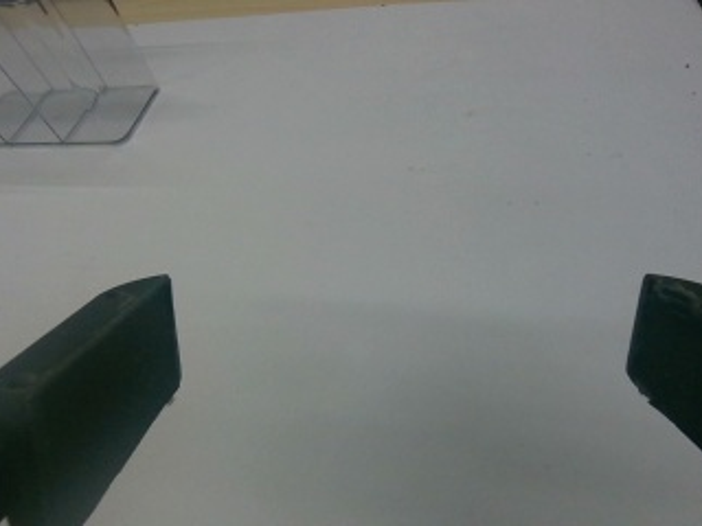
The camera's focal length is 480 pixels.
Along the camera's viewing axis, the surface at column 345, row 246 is 0.222m out.
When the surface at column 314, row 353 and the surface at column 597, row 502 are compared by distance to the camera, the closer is the surface at column 597, row 502.
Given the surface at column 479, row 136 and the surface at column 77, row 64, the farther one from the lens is the surface at column 77, row 64.
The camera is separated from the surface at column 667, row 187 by 0.214m.
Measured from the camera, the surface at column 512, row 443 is 0.161m away.
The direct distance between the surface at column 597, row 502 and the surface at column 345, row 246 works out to 0.137m.
